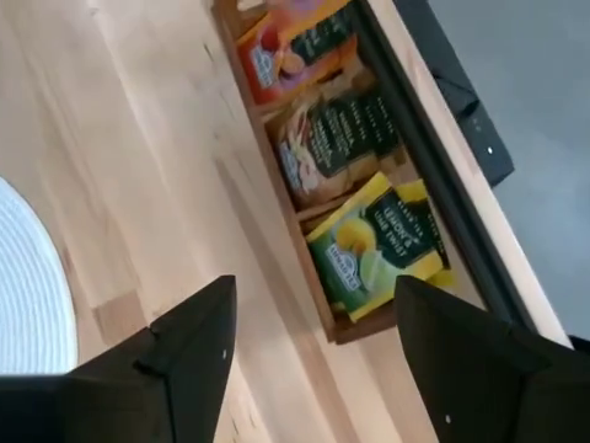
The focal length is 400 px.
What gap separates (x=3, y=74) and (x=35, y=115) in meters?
0.05

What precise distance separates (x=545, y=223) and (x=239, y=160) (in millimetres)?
1086

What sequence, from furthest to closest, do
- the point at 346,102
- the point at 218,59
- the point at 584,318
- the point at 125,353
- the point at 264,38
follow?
the point at 584,318 → the point at 218,59 → the point at 264,38 → the point at 346,102 → the point at 125,353

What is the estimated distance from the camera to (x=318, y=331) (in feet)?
0.98

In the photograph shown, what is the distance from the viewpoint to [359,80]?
249mm

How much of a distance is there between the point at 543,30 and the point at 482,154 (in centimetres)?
79.0

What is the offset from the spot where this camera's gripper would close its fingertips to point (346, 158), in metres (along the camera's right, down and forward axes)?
(0.022, -0.056, 0.126)

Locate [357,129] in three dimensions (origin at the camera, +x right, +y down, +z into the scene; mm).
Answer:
(37, -55, 241)

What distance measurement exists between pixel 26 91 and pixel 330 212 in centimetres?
27.6

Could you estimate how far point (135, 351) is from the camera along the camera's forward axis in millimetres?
63

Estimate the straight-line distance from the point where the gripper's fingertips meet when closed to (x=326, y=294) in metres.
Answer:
0.16

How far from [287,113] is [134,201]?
143mm

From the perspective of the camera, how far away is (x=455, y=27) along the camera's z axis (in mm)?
1163

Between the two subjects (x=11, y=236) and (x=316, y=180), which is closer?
(x=316, y=180)

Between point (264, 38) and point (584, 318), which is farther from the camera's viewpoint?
point (584, 318)

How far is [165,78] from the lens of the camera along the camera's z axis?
322 mm

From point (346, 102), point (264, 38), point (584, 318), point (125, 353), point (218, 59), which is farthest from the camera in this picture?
point (584, 318)

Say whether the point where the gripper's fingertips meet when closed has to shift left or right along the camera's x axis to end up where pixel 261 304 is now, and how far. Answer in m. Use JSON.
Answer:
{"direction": "left", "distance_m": 0.033}

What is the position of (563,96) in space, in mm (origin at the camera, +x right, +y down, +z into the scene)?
(761, -354, 1141)

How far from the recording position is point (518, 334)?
0.233ft

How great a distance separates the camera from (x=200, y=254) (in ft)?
1.00

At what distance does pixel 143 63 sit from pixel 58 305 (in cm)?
20.6

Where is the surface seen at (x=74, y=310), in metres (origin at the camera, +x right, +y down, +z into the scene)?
(-0.172, 0.070, 0.304)

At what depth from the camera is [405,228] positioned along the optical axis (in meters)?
0.23

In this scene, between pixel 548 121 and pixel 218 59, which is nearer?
pixel 218 59

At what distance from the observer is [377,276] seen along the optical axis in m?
0.24

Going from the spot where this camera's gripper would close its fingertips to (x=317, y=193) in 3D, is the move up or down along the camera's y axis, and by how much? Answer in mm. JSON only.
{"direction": "up", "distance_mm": 36}
